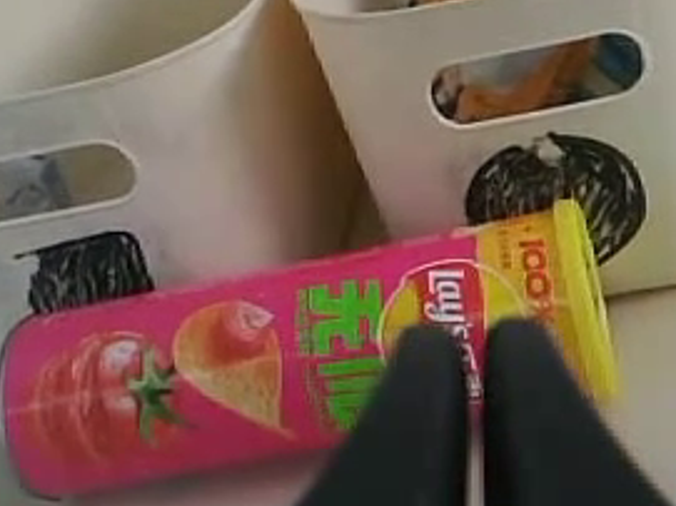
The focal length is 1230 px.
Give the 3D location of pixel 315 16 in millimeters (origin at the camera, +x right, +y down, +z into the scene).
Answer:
(-9, -85, 438)

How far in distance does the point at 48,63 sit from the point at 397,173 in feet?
0.797

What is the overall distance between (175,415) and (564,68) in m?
0.197

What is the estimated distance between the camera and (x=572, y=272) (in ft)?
1.337

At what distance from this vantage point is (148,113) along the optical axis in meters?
0.451

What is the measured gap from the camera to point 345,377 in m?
0.423

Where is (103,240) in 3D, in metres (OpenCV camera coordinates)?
(-0.089, -0.006, 0.488)

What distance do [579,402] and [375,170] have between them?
1.256 feet

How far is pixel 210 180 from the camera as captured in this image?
0.473 meters

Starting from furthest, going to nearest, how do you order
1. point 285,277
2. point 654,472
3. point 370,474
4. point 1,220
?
point 1,220 → point 285,277 → point 654,472 → point 370,474

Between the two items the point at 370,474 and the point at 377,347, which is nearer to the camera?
the point at 370,474

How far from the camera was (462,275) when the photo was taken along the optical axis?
418 millimetres

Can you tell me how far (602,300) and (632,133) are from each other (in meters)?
0.079

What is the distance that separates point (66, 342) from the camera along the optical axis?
45.6 cm

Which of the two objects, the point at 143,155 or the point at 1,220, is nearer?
the point at 143,155

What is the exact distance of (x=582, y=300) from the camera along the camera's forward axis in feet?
1.340

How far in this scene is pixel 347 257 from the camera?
0.444 m

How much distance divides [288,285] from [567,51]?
14.7cm

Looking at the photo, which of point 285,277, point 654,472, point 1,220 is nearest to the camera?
point 654,472

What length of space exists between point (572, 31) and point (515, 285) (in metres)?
0.089

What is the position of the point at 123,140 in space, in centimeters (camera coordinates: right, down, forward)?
(-7.8, -4.1, 45.8)

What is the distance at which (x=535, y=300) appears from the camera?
0.409 metres

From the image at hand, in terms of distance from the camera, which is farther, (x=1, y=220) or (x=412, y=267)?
(x=1, y=220)
